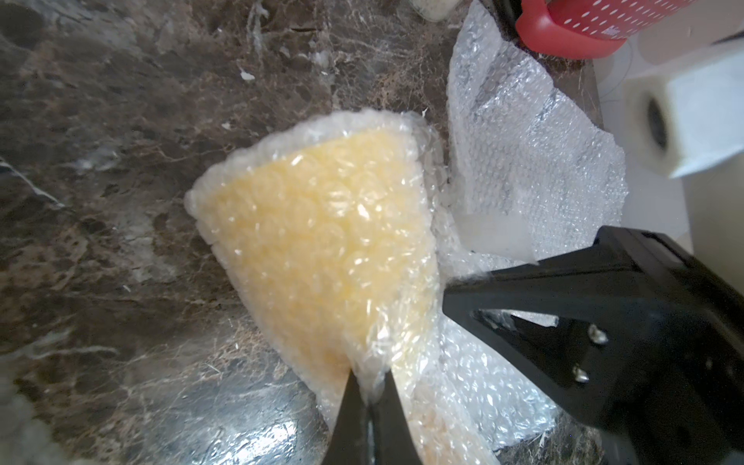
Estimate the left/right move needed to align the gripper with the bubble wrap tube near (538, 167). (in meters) That's 0.193 meters to the right.
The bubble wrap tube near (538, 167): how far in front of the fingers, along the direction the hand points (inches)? Around 9.1 inches forward.
